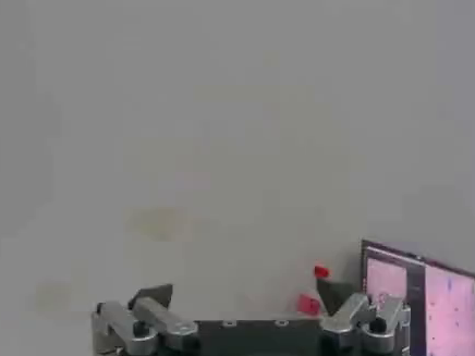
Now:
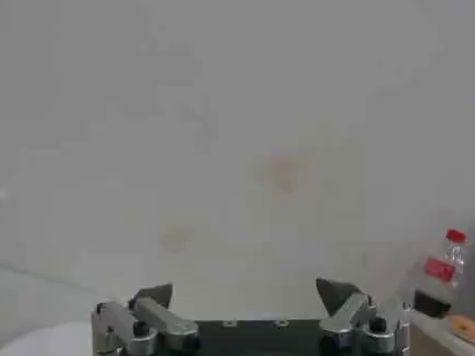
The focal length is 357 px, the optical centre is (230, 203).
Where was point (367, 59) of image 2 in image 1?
[233, 112]
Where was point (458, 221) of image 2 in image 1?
[321, 256]
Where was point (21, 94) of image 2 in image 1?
out of view
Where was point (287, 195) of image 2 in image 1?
[163, 243]
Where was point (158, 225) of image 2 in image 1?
[27, 283]
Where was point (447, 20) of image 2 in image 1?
[302, 78]
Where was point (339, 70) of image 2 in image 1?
[207, 122]
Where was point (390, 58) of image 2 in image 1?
[254, 111]
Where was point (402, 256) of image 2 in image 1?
[278, 293]
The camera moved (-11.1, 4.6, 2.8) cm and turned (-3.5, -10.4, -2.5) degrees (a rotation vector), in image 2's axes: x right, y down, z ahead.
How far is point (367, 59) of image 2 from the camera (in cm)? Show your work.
In image 1: (233, 112)
Lens distortion: small
Without the rotation = (233, 112) rotated by (3.5, 10.4, 2.5) degrees = (304, 88)
Shift in x = 304 - 367 = -63 px
Pixels from centre = 304 - 230 = 74 px
Depth = (focal length * move right - pixels from centre * move ahead) / shift = (357 * (-11.1) - 74 * 2.8) / (-63) = (-3962.7 - 207.2) / (-63) = -4169.9 / (-63) = 66.2 cm
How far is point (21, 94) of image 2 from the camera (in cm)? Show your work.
In image 1: out of view, so can't triangulate
Depth by eye ≈ 63.0 cm
